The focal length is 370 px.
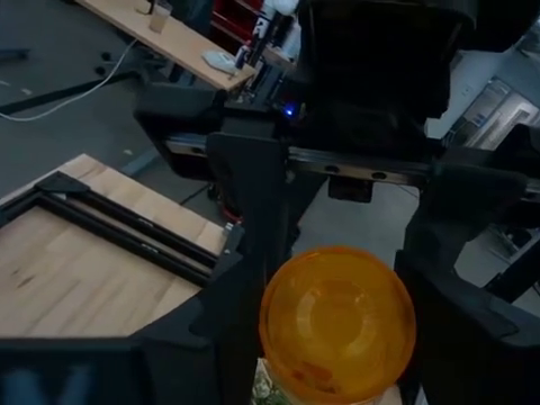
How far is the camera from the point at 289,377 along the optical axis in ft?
0.307

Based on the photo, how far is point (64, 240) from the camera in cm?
58.6

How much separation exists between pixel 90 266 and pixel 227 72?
1.830m

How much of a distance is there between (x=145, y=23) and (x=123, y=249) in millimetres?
1990

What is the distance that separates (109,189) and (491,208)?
713 mm

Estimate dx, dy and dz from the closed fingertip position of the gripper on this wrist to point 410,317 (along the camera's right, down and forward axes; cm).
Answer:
(1.5, 0.8, -2.2)

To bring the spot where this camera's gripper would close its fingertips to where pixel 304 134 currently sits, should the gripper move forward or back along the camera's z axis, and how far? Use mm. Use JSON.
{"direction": "forward", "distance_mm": 48}

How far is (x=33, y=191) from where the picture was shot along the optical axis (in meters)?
0.616

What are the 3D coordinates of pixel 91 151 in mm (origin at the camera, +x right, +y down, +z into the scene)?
(-1089, -314, 2324)

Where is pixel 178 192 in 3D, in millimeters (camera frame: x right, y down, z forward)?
(-579, -60, 2382)

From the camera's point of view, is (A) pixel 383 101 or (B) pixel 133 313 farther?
(B) pixel 133 313

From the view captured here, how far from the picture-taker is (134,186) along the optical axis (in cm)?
77.7

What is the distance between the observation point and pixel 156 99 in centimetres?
15.7

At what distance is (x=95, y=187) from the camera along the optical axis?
712mm

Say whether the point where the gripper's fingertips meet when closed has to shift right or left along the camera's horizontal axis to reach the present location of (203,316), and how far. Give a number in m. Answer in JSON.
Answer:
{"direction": "left", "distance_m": 0.031}

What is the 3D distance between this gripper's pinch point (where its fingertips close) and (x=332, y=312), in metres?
0.014

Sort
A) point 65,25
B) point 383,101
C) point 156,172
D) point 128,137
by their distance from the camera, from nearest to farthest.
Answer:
point 383,101 → point 156,172 → point 128,137 → point 65,25

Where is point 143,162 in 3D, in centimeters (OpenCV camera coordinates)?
(-82.2, -26.1, 245.6)

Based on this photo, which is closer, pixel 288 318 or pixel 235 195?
pixel 288 318

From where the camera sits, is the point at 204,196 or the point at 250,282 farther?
the point at 204,196

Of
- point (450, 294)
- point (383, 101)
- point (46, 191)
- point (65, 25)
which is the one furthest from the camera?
point (65, 25)

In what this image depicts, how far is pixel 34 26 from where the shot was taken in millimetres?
3261

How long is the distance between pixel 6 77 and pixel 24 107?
1.135ft

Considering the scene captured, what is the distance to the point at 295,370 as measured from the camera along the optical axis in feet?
0.308

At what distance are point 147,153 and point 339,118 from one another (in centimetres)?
259.6

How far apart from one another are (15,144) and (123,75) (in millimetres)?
1579

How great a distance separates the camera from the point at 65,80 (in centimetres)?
283.9
